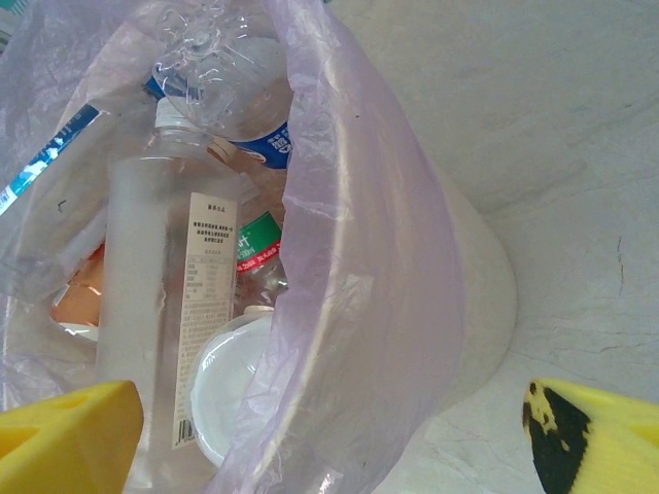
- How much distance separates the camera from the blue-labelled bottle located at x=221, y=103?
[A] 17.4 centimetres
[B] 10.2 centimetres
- [A]
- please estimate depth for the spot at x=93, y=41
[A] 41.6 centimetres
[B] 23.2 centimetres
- [B]
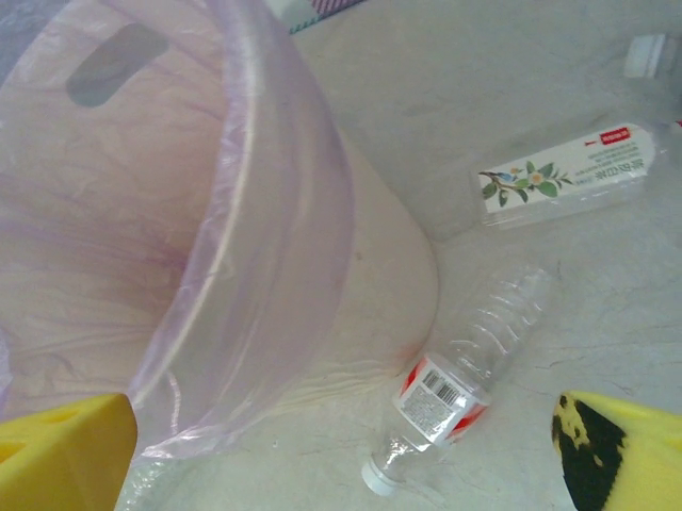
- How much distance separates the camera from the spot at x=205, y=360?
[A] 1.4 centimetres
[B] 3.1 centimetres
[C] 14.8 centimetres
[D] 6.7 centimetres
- [C]
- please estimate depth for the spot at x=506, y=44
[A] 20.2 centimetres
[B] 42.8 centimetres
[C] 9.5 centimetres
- [B]
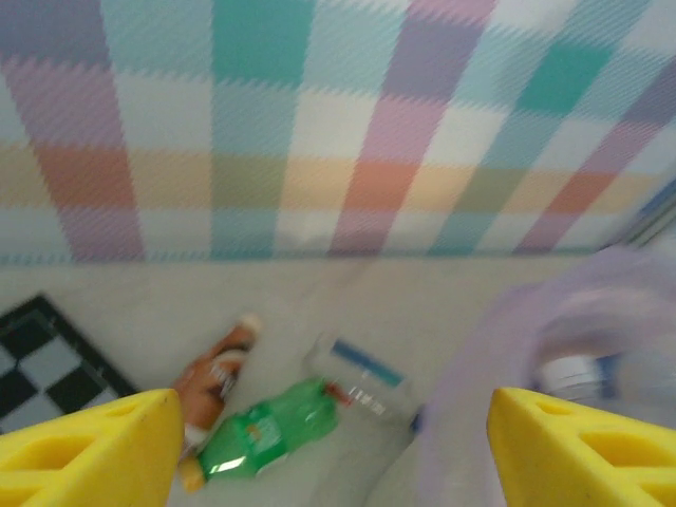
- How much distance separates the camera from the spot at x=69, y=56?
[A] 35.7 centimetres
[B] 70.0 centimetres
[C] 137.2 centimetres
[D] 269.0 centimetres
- [A]
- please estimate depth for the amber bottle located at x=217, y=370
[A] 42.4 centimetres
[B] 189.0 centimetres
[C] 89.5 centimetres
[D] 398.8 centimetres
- [A]
